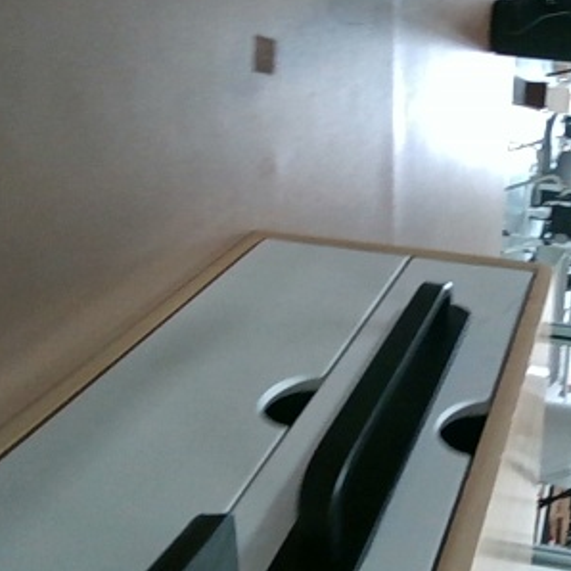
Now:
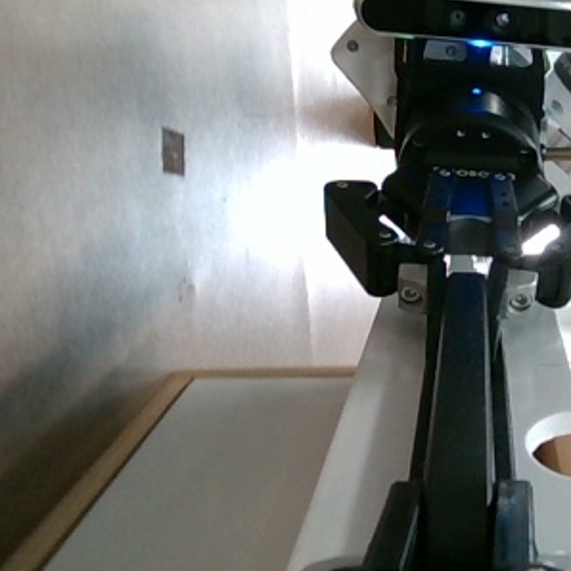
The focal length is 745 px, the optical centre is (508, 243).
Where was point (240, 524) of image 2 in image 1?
[266, 344]
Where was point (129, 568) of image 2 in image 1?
[186, 359]
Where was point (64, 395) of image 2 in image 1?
[158, 235]
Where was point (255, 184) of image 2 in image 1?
[345, 83]
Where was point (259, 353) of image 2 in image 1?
[337, 227]
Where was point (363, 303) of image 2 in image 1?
[459, 195]
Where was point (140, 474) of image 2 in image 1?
[208, 300]
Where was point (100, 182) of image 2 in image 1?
[196, 78]
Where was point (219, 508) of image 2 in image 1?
[255, 332]
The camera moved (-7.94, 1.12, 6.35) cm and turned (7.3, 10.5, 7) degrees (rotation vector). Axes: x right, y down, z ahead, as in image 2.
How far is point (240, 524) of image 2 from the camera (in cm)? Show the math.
Match in image 1: (266, 344)
Lens distortion: small
Without the rotation = (266, 344) rotated by (-7.3, -10.5, -7) degrees = (116, 497)
Disparity in x = 116 - 240 = -124 px
Pixels from centre = 116 - 508 = -392 px
Depth = (focal length * move right - pixels from centre * move ahead) / disparity = (745 * (-7.94) - (-392) * 6.35) / (-124) = (-5915.3 - (-2489.2)) / (-124) = -3426.1 / (-124) = 27.6 cm
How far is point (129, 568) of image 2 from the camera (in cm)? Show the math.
Match in image 1: (186, 359)
Lens distortion: small
Without the rotation = (186, 359) rotated by (-7.3, -10.5, -7) degrees = (19, 530)
Disparity in x = 19 - 129 = -110 px
Pixels from centre = 19 - 508 = -489 px
Depth = (focal length * move right - pixels from centre * move ahead) / disparity = (745 * (-7.94) - (-489) * 6.35) / (-110) = (-5915.3 - (-3105.15)) / (-110) = -2810.15 / (-110) = 25.5 cm
